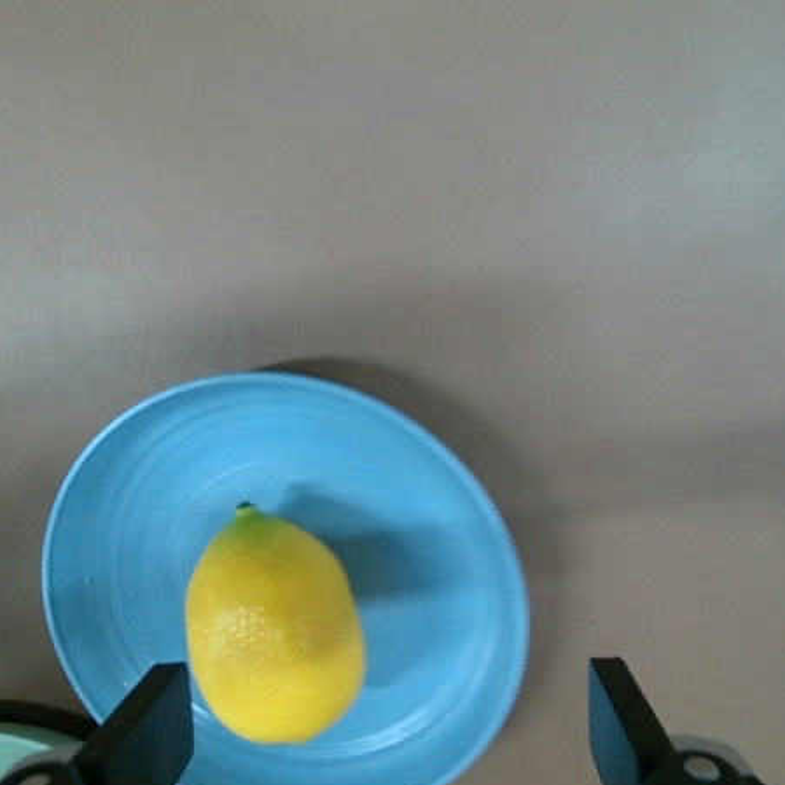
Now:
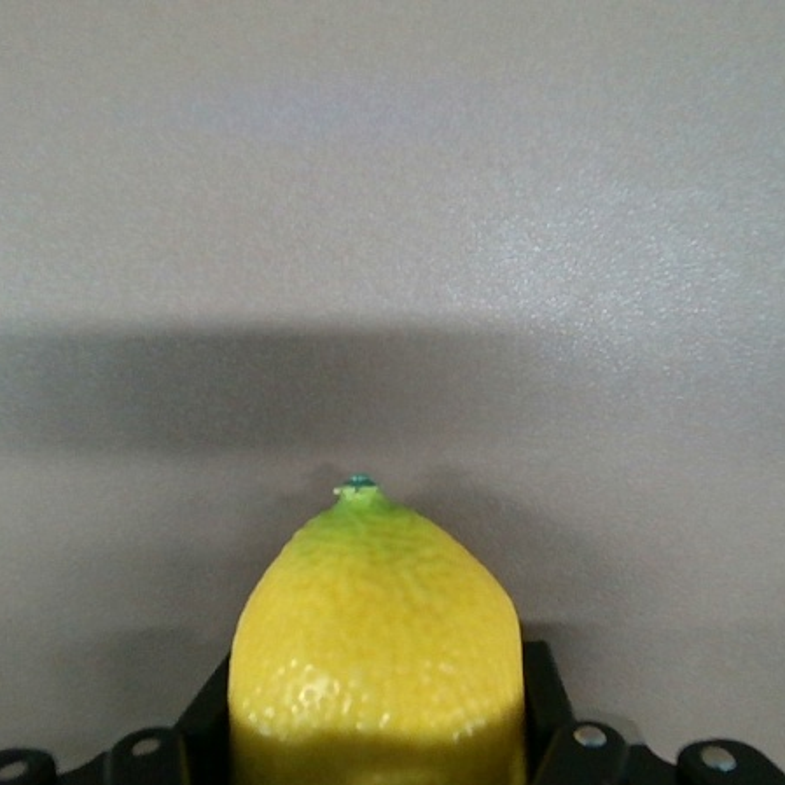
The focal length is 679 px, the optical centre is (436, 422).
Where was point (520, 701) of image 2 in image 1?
on the gripper
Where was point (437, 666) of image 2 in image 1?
moved
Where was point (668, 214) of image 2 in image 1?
out of view
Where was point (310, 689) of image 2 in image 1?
moved
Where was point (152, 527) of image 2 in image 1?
out of view
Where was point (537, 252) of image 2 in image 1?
out of view
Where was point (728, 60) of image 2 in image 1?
out of view
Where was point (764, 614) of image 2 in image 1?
out of view
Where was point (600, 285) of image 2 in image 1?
out of view
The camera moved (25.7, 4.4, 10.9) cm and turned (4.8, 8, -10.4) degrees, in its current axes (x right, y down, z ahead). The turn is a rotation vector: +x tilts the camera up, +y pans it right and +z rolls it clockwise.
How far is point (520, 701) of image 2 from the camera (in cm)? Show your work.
Match in image 1: it moves with the camera, so can't triangulate
Depth by eye ≈ 12.6 cm
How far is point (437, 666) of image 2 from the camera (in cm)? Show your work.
Match in image 1: it moved, so can't triangulate
Depth by eye ≈ 11.5 cm
